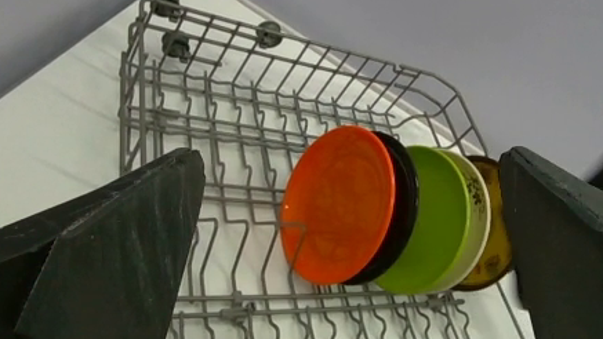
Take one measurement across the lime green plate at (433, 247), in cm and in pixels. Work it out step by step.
Actual span ~ 13.4 cm
Edges: (413, 293), (445, 156)
Apparent span = sqrt((445 - 413)**2 + (293 - 156)**2) = 141 px
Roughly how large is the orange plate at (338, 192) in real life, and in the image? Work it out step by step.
Actual span ~ 14.5 cm
Edges: (318, 283), (357, 127)
Apparent span = sqrt((357 - 318)**2 + (283 - 127)**2) = 161 px
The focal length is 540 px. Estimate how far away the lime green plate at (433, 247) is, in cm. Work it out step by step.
Distance = focal length * actual span / apparent span = 540 * 13.4 / 141 = 51.3 cm
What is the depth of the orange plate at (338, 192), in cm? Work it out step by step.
Distance = focal length * actual span / apparent span = 540 * 14.5 / 161 = 48.6 cm
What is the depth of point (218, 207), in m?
0.518
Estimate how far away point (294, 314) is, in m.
0.485
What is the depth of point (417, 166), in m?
0.557
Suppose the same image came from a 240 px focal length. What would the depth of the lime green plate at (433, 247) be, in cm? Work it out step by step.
Distance = focal length * actual span / apparent span = 240 * 13.4 / 141 = 22.8 cm
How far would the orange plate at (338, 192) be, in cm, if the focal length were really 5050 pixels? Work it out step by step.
Distance = focal length * actual span / apparent span = 5050 * 14.5 / 161 = 454.8 cm
